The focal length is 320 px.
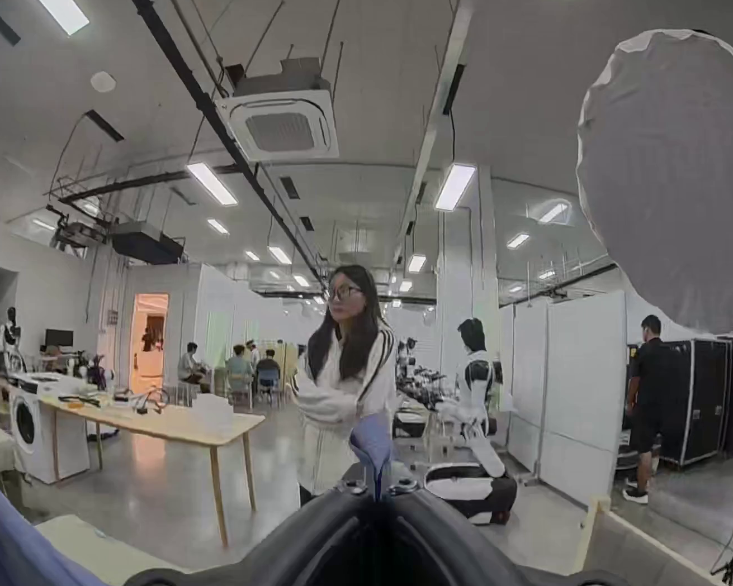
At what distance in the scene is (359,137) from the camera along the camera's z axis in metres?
5.421

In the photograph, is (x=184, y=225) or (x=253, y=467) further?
(x=184, y=225)

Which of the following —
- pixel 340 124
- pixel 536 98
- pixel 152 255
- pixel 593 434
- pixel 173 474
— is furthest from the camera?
pixel 152 255

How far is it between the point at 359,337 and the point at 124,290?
797.5cm

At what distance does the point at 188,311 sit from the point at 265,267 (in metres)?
2.155

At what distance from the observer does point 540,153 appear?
16.740 ft

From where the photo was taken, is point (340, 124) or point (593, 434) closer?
point (593, 434)

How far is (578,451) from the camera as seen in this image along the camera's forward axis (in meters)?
2.051

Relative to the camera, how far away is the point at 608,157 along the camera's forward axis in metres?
0.751

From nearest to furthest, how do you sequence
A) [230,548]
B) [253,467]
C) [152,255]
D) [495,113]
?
[230,548] → [253,467] → [495,113] → [152,255]

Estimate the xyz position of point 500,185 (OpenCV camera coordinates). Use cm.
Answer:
(284.7, -240.3, 629.0)

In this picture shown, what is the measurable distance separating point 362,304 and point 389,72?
13.955ft

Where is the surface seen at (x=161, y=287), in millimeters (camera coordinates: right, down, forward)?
(-4730, -242, 6417)

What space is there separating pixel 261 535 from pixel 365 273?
1870 millimetres

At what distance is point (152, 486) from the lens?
2.015 metres

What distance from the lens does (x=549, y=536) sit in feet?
4.923

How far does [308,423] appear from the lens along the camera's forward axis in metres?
1.114

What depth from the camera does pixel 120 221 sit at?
5.823 m

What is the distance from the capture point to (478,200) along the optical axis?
589.6cm

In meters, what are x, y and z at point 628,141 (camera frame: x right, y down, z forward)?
(0.750, -0.475, 0.655)

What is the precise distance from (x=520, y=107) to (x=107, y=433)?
7253 mm

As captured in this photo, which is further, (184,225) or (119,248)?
(184,225)

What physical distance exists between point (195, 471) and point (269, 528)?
1.325 metres
